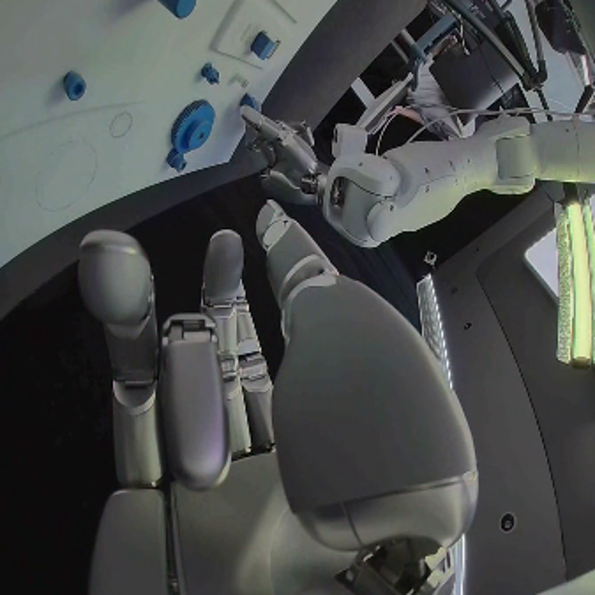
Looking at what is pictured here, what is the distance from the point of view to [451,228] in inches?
97.27

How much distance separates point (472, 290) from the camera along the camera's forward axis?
1.980 meters

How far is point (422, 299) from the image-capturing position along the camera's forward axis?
2556mm

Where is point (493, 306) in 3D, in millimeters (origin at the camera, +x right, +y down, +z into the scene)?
(1695, 41, 1661)

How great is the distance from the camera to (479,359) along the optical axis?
150.9 cm

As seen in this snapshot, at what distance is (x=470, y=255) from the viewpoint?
228.0cm

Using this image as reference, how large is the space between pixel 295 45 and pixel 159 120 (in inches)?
8.28

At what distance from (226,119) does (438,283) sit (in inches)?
109.92

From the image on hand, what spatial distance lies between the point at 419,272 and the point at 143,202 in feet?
10.108

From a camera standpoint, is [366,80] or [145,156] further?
[366,80]

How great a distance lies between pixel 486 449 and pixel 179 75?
6.068ft

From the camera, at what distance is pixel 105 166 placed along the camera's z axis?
17.5cm

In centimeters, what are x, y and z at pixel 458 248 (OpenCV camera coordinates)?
(195.0, -49.9, 250.9)

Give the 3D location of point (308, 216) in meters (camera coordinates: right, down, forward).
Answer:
(0.073, -0.443, 1.592)

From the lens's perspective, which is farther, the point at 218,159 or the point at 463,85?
the point at 463,85

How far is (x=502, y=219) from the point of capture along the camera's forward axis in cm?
214.9

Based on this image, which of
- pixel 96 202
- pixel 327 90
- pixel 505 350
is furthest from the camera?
pixel 505 350

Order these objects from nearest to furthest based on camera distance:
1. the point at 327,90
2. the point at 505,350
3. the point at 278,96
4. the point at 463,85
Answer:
the point at 278,96, the point at 327,90, the point at 463,85, the point at 505,350

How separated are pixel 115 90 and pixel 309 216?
153.3cm

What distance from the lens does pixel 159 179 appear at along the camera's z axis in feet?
0.900

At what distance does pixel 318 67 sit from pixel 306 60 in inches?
2.65

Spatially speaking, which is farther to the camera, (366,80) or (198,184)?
(366,80)

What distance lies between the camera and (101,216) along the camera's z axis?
8.68 inches
